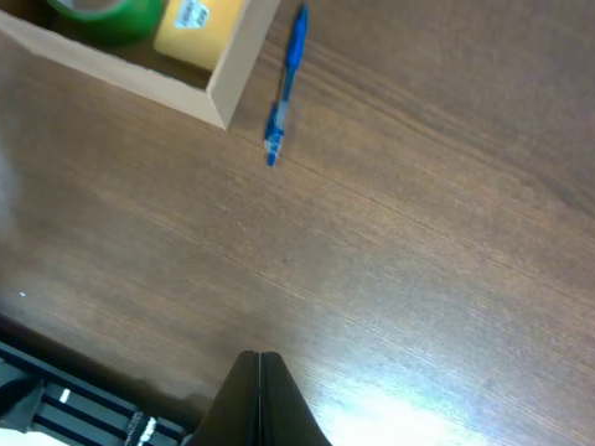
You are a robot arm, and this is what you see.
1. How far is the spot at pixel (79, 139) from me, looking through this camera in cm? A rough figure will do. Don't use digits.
thirty-five centimetres
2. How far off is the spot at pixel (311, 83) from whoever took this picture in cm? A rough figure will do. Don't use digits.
thirty-six centimetres
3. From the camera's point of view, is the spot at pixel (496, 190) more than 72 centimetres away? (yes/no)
no
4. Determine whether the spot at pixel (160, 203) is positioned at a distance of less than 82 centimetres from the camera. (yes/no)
yes
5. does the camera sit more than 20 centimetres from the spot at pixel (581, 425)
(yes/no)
yes
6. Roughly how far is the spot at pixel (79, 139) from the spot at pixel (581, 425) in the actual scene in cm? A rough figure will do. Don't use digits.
fifty-two centimetres
